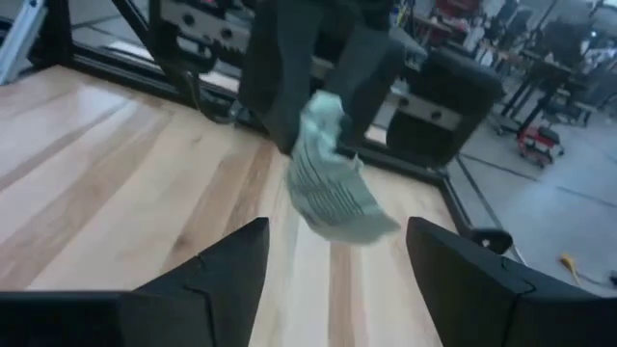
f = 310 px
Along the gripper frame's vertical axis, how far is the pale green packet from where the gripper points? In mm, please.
11 up
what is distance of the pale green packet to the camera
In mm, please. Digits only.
105
